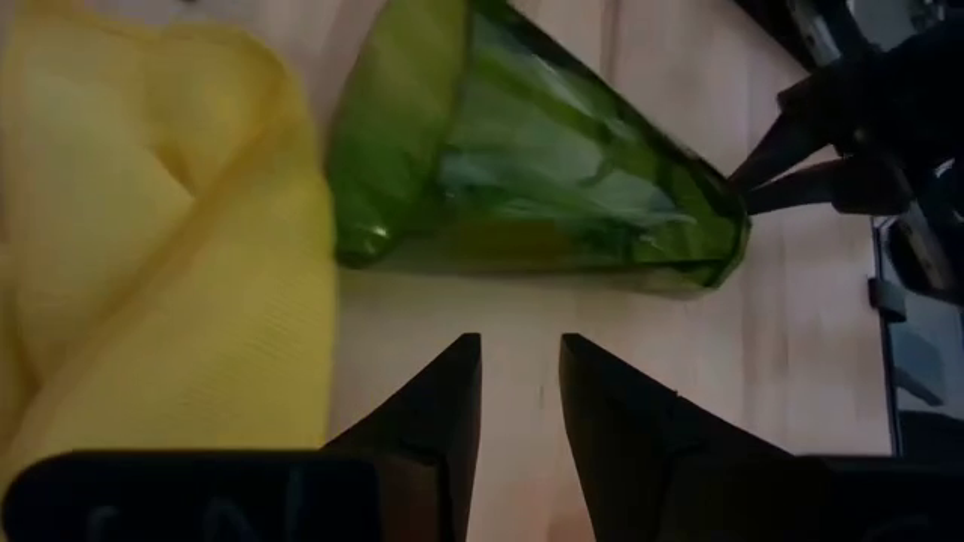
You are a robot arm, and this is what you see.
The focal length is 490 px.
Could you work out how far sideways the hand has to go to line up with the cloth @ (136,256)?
Left 88 millimetres.
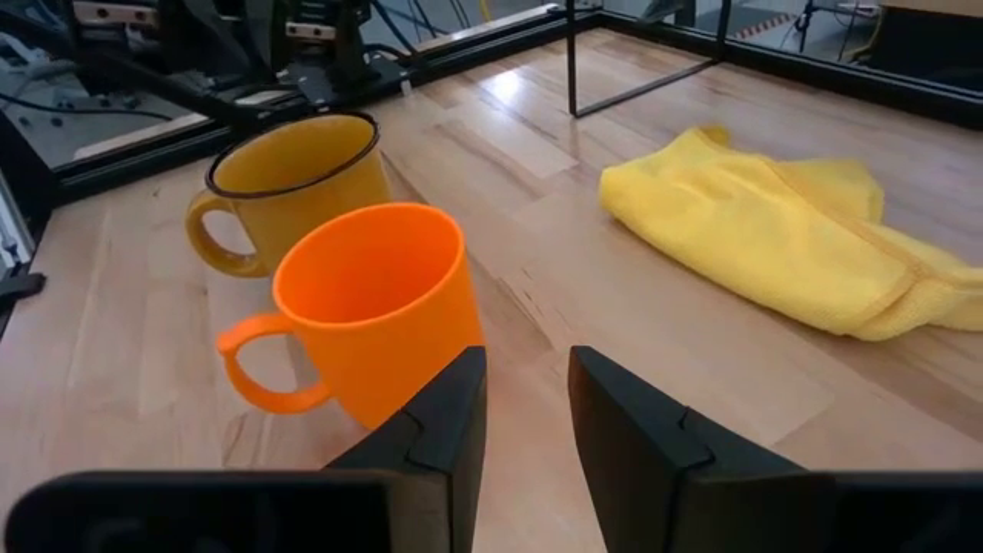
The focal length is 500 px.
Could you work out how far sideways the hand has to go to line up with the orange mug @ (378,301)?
Left 70 millimetres.
